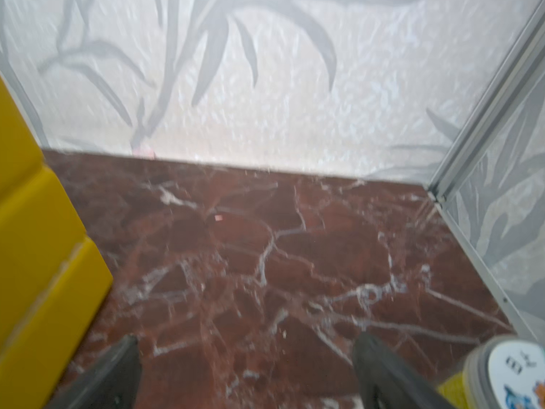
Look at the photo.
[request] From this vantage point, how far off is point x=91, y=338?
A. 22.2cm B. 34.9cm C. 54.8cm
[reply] A. 22.2cm
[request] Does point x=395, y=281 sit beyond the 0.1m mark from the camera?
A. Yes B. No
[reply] A. Yes
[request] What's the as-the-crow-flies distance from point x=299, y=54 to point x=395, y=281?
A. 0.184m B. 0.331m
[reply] B. 0.331m
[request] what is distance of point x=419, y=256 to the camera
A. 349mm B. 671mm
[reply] A. 349mm
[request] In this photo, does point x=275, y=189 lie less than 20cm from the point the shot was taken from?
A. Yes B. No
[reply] B. No
